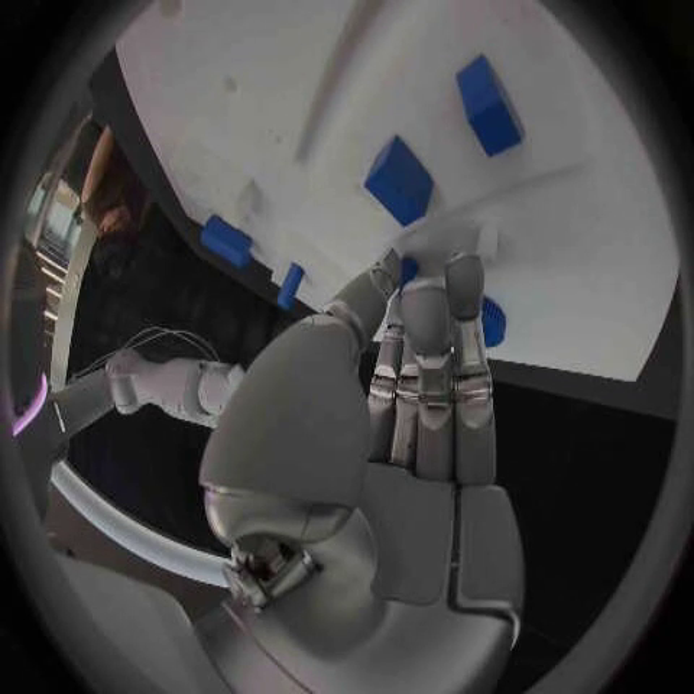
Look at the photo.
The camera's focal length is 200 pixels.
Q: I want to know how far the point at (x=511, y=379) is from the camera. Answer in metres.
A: From where the picture was taken, the point at (x=511, y=379) is about 0.213 meters away.
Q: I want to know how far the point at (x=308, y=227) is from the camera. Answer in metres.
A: From where the picture was taken, the point at (x=308, y=227) is about 0.134 meters away.
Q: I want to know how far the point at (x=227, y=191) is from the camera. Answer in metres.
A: From where the picture was taken, the point at (x=227, y=191) is about 0.123 meters away.
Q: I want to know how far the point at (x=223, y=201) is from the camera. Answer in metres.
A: From where the picture was taken, the point at (x=223, y=201) is about 0.138 meters away.
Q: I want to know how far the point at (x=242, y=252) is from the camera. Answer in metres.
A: From where the picture was taken, the point at (x=242, y=252) is about 0.191 meters away.
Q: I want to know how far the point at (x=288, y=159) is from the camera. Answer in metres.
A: From where the picture was taken, the point at (x=288, y=159) is about 0.083 meters away.
